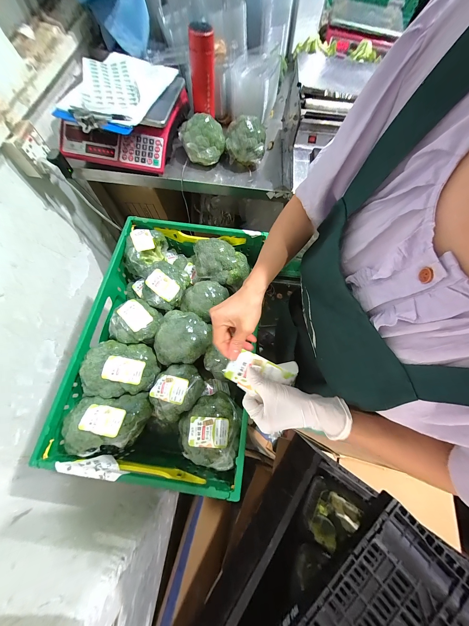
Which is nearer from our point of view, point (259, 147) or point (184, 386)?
point (184, 386)

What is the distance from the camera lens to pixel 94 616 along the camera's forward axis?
0.928ft

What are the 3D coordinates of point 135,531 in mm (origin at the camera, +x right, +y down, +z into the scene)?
(-201, 443, 428)

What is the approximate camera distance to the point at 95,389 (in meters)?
0.442

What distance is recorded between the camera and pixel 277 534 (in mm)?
412

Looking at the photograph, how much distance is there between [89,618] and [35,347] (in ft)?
1.943

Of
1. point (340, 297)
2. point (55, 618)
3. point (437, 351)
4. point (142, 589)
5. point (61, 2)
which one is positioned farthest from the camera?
point (61, 2)

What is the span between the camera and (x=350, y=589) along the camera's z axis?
0.350 metres

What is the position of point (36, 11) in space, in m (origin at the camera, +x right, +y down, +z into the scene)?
(-0.510, -0.776, 0.544)

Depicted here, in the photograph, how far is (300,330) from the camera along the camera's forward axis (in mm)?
466

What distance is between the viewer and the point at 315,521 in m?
0.515

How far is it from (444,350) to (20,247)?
2.729 ft

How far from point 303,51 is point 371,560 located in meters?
1.397

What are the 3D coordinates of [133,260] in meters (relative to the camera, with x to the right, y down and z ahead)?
(-0.253, -0.131, 0.530)

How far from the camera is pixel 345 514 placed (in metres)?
0.504

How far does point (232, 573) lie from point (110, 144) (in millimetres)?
1126

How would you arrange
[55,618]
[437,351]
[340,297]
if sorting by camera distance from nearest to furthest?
[437,351] → [340,297] → [55,618]

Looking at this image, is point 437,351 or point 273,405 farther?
point 273,405

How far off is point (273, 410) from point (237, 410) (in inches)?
7.27

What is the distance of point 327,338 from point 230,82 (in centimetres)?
79.1

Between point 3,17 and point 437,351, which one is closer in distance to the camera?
point 437,351

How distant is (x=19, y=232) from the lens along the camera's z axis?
1.761ft

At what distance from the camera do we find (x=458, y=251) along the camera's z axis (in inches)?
6.07
